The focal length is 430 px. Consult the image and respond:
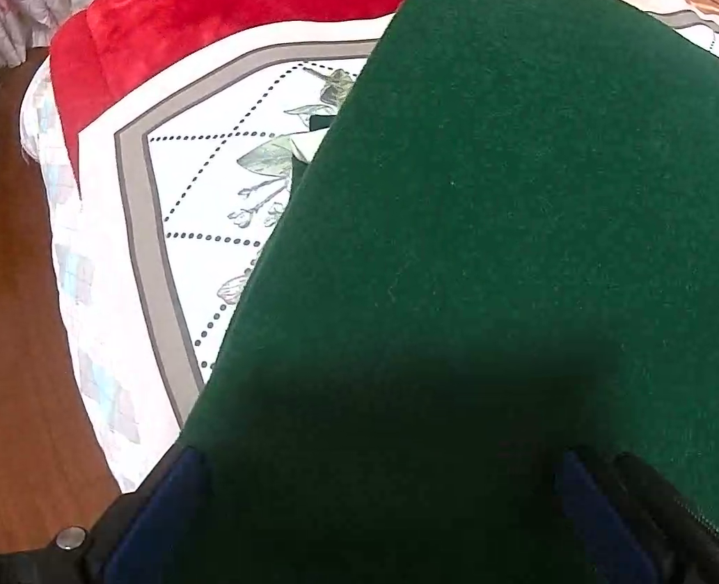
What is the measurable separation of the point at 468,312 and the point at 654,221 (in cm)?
6.5

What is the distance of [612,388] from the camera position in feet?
0.320

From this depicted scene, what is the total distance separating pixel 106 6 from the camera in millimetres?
249

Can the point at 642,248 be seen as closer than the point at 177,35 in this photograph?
Yes

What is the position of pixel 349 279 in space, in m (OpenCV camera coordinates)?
(-0.002, -0.003, 0.106)

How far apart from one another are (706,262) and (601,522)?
8.7cm

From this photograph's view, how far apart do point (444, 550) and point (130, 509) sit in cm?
7.6

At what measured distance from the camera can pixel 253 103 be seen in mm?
195

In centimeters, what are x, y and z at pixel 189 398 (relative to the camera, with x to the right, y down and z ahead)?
(-7.1, 4.3, 16.4)

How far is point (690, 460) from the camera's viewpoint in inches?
3.56

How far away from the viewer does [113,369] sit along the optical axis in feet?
0.614

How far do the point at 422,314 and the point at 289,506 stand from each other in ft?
0.195

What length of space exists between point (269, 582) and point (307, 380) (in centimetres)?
5.7

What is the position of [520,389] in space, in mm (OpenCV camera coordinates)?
(40, 24, 100)

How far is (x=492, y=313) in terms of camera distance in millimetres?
103

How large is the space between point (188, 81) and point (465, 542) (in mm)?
244

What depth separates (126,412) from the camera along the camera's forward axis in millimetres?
182

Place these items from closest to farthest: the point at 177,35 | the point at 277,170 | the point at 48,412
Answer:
the point at 277,170 < the point at 177,35 < the point at 48,412

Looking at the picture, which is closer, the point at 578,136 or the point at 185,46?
the point at 578,136

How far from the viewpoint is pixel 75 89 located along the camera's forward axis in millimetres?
226

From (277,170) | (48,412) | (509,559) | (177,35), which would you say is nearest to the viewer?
(509,559)

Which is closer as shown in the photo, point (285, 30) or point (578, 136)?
point (578, 136)

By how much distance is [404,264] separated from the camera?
0.106m
